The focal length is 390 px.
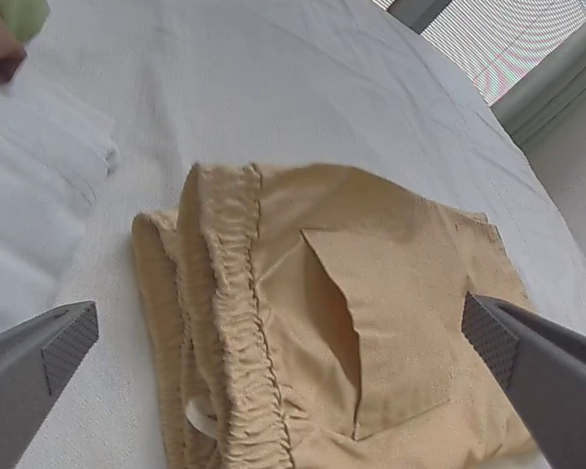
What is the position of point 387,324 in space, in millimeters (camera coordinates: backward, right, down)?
(-235, 54, 54)

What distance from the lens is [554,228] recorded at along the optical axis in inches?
35.64

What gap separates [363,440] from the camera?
0.657 ft

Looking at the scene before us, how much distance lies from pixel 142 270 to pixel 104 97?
0.12m

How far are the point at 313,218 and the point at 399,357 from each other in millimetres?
97

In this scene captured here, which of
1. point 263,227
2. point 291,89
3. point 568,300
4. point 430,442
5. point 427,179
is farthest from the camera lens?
point 568,300

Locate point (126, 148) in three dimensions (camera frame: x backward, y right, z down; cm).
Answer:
(-22.6, -10.3, -4.9)

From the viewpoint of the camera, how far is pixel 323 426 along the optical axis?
182mm

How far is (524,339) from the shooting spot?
0.08m

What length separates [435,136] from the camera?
64.3 cm

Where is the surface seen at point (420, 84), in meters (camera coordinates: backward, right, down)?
(-0.796, 0.284, -0.314)

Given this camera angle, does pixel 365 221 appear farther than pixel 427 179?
No

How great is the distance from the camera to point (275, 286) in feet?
0.66

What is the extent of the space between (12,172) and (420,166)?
0.48 m

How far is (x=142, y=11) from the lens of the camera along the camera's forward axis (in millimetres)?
293

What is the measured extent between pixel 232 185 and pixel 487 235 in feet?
1.38

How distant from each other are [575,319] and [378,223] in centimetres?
53.7

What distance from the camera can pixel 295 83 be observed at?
0.41 m

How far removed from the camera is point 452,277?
0.35 m

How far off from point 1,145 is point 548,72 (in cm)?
199.8

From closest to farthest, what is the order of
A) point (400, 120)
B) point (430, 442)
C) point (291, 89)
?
point (430, 442) < point (291, 89) < point (400, 120)

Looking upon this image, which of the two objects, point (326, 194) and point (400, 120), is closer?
point (326, 194)

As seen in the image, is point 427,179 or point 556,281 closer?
point 427,179
